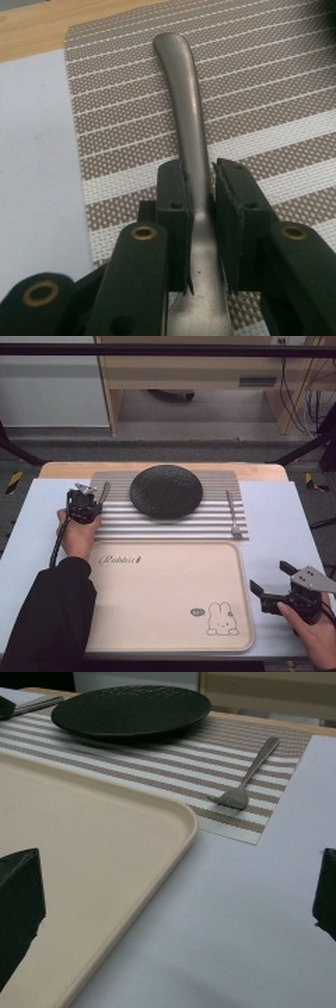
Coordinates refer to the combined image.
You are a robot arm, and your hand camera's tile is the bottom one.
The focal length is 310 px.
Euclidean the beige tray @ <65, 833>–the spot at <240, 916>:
14 centimeters.
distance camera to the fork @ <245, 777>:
29 centimeters.
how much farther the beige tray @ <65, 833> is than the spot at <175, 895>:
4 centimeters.
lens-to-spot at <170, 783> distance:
29 centimeters.
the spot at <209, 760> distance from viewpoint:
32 centimeters.
